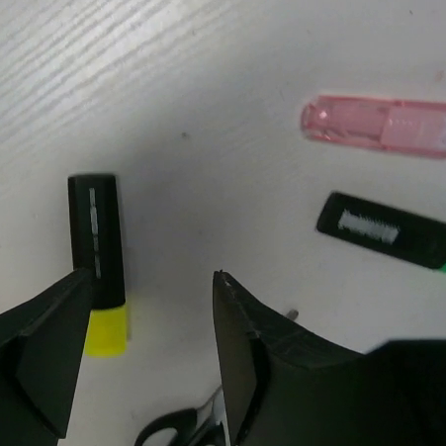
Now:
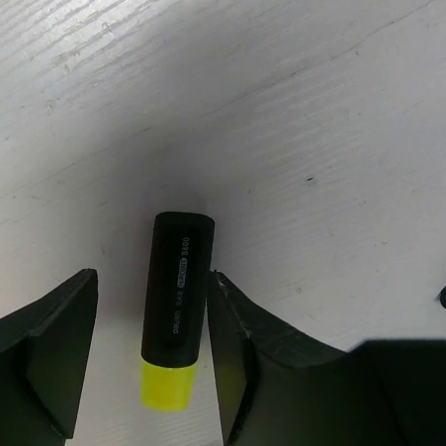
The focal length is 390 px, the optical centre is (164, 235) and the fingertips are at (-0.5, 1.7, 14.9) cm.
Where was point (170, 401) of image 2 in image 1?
[111, 345]
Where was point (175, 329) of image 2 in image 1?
[97, 272]
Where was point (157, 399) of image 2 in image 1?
[100, 346]
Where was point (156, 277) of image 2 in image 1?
[75, 228]
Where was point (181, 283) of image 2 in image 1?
[95, 230]
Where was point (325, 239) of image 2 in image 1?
[209, 183]
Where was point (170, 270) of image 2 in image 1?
[86, 221]
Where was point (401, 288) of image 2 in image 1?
[283, 220]
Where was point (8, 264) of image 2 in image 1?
out of view
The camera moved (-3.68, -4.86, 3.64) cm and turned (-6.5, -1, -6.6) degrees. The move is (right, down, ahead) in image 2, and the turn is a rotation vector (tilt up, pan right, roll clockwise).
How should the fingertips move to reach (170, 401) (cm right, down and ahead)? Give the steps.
In image 1: (111, 345)
Lens distortion: small
Without the rotation = (111, 345) rotated by (6.5, 1, 6.6) degrees = (110, 292)
Parallax in y = 292 - 401 = -109 px
Pixels from centre = 292 - 235 = 57 px
Depth = (focal length * move down - pixels from centre * move ahead) / parallax = (390 * (-4.86) - 57 * 3.64) / (-109) = (-1895.4 - 207.48) / (-109) = -2102.88 / (-109) = 19.3 cm
Right of the camera = (x - centre x) * depth / focal length = (170 - 164) * 19.3 / 390 = 0.3 cm
Down from the camera = (y - centre y) * depth / focal length = (401 - 235) * 19.3 / 390 = 8.2 cm
Offset = (right, down, depth) - fingertips = (0.3, 8.2, 19.3) - (-0.5, 1.7, 14.9) = (0.8, 6.5, 4.4) cm
Between the fingers? no
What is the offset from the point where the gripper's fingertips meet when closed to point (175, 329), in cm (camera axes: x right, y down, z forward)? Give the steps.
In image 1: (97, 272)
Lens distortion: small
Without the rotation = (97, 272) rotated by (6.5, 1, 6.6) degrees = (103, 220)
Parallax in y = 220 - 329 = -109 px
Pixels from centre = 220 - 235 = -15 px
Depth = (focal length * move down - pixels from centre * move ahead) / parallax = (390 * (-4.86) - (-15) * 3.64) / (-109) = (-1895.4 - (-54.6)) / (-109) = -1840.8 / (-109) = 16.9 cm
Right of the camera = (x - centre x) * depth / focal length = (175 - 164) * 16.9 / 390 = 0.5 cm
Down from the camera = (y - centre y) * depth / focal length = (329 - 235) * 16.9 / 390 = 4.1 cm
Offset = (right, down, depth) - fingertips = (0.5, 4.1, 16.9) - (-0.5, 1.7, 14.9) = (1.0, 2.4, 2.0) cm
Between the fingers? no
